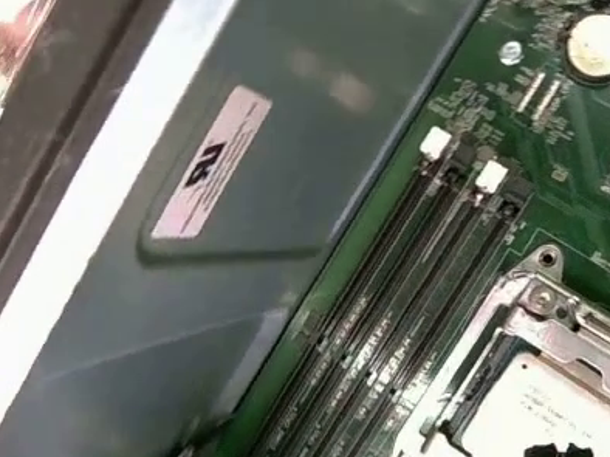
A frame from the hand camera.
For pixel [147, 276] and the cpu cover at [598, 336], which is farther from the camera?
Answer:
The cpu cover at [598, 336] lies farther out.
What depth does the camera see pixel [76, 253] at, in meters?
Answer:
About 0.073 meters.
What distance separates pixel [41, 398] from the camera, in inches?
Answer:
Roughly 4.1 inches from the viewpoint.
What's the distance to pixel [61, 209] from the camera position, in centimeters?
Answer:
Close to 7.3 centimeters.
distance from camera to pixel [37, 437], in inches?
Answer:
It's about 4.4 inches away.
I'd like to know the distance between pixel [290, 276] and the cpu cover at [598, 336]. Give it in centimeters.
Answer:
It's about 9.8 centimeters.
